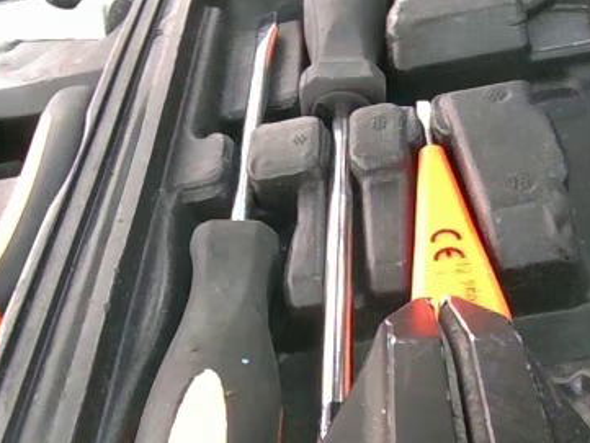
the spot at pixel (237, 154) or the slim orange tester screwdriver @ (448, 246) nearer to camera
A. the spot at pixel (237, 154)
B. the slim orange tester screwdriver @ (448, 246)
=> B
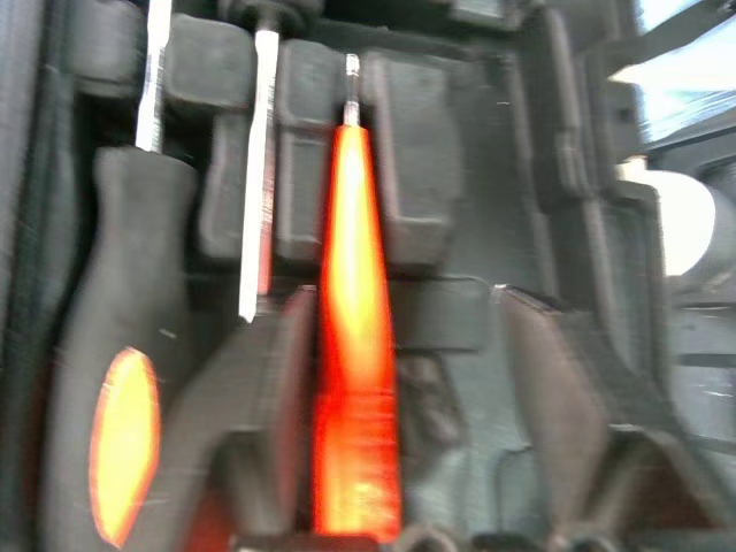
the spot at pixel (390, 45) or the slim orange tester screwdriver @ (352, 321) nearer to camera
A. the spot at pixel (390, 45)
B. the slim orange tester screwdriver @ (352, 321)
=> B
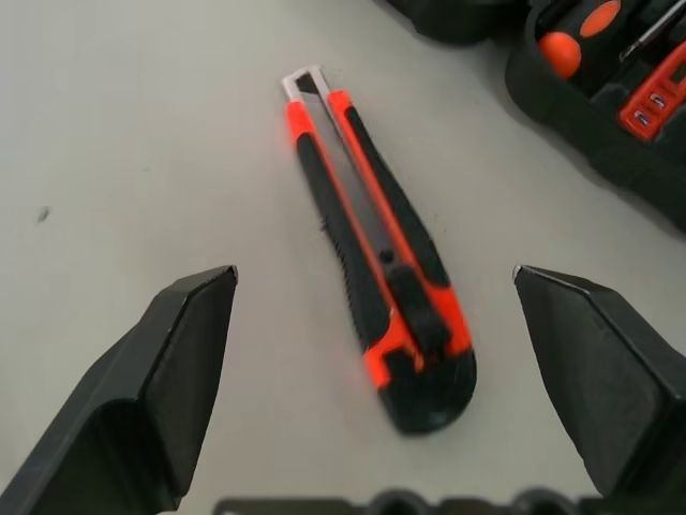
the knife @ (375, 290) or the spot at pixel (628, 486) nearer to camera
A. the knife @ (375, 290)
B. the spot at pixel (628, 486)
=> B
